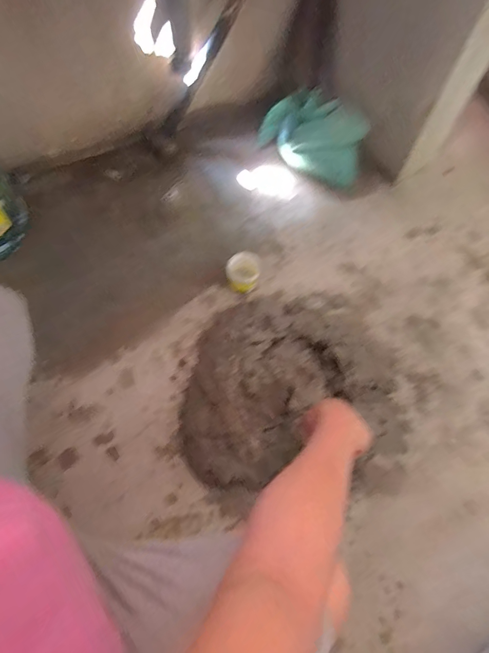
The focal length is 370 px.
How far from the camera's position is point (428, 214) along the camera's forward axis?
1096 millimetres

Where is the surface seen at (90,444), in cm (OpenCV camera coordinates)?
(-32.7, 25.1, 79.1)

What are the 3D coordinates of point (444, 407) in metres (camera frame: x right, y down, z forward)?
(0.452, 0.184, 0.842)

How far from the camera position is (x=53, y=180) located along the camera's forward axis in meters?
1.129

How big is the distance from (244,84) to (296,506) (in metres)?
1.193

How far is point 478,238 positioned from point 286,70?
0.754m

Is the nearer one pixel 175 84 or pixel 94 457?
pixel 94 457

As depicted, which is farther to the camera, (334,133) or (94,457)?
(334,133)

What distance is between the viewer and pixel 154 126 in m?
1.170

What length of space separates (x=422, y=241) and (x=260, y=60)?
0.711 metres

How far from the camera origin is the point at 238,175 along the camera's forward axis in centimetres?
117.0

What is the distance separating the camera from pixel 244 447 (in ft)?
2.454

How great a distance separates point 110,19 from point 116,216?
46.9 cm

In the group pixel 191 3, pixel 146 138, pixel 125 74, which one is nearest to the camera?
pixel 191 3

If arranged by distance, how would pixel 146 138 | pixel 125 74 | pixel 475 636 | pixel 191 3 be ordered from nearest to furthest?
pixel 475 636, pixel 191 3, pixel 125 74, pixel 146 138

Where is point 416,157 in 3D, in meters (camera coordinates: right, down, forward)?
(0.516, -0.505, 1.114)

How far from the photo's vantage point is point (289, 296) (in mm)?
966

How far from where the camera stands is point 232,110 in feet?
3.891

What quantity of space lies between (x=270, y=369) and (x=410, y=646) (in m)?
0.545

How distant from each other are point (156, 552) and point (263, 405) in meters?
0.373

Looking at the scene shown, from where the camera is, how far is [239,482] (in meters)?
0.753

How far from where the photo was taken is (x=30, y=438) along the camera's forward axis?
0.783 meters
